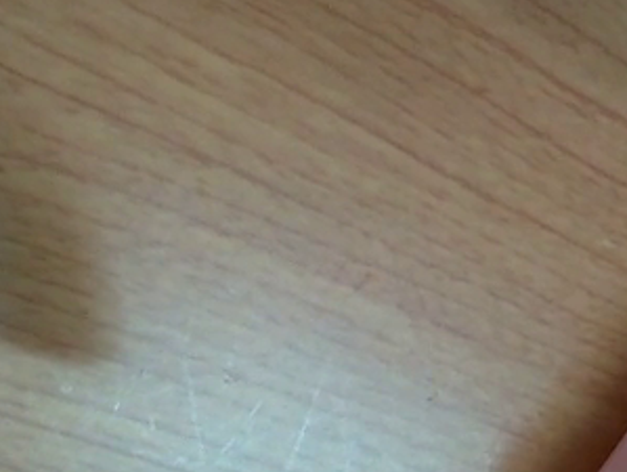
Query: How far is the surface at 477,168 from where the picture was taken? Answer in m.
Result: Roughly 0.12 m.
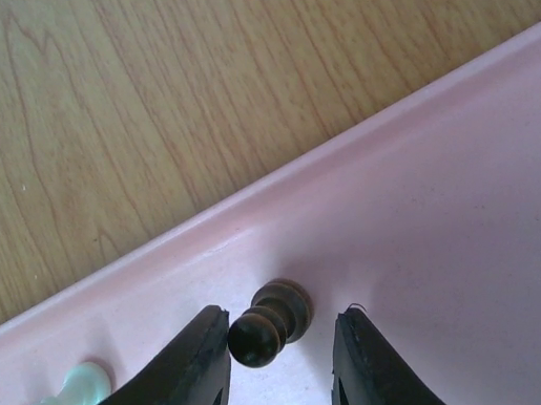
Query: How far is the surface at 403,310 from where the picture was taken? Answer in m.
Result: Roughly 0.10 m.
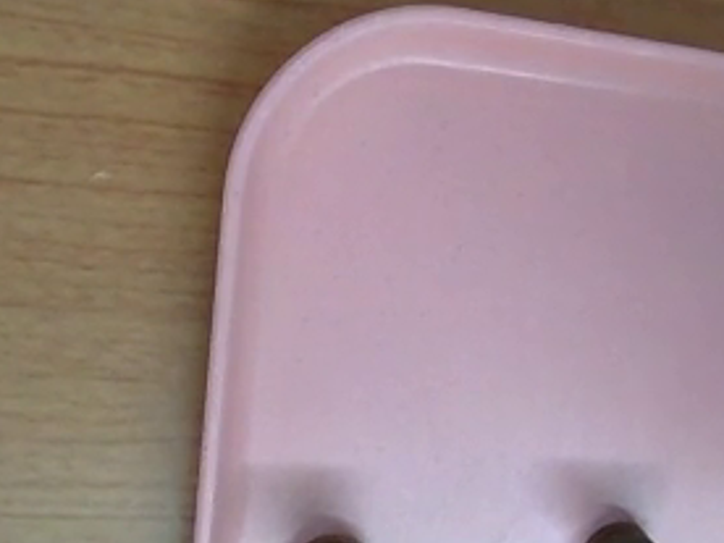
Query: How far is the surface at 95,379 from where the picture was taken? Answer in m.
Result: Roughly 0.19 m.
